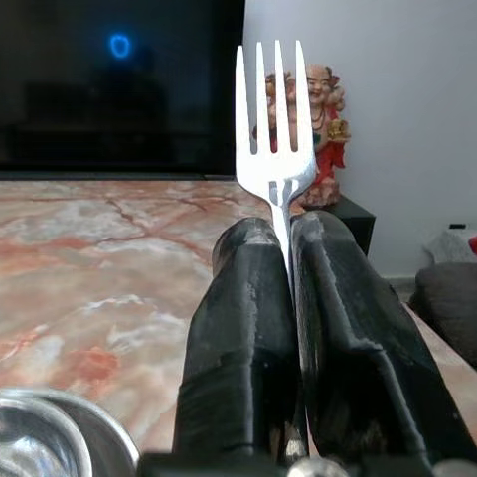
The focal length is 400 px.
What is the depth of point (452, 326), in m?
0.882
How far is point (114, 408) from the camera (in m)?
0.305
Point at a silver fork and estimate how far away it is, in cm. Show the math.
Position in the image: (277, 176)
Edges: (236, 163), (315, 163)
Apparent size = 315 - 236 = 79 px
True size ~ 2.3 cm
Distance from the camera = focal length * true size / apparent size = 400 * 2.3 / 79 = 11.6 cm
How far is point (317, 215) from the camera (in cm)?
9.3
